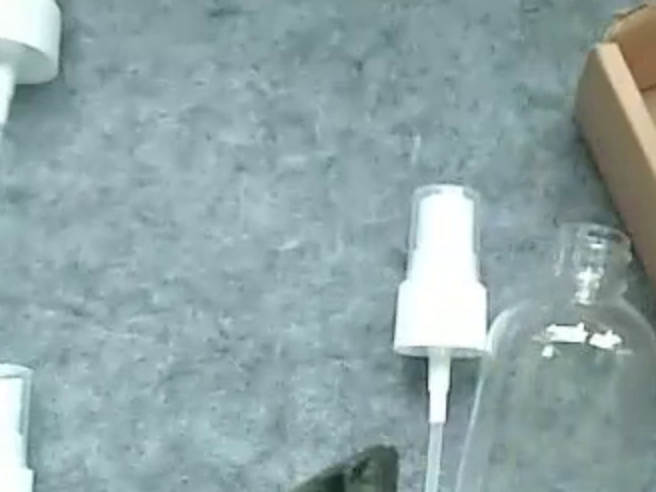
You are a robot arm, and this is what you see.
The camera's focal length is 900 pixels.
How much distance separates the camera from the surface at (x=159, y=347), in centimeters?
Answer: 23.6 cm.
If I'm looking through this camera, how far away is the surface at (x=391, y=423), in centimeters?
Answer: 22.5 cm.
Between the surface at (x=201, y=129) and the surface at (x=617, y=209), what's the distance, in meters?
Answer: 0.113 m.
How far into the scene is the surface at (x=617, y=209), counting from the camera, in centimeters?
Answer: 23.2 cm.
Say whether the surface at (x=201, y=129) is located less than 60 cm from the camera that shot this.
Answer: Yes.
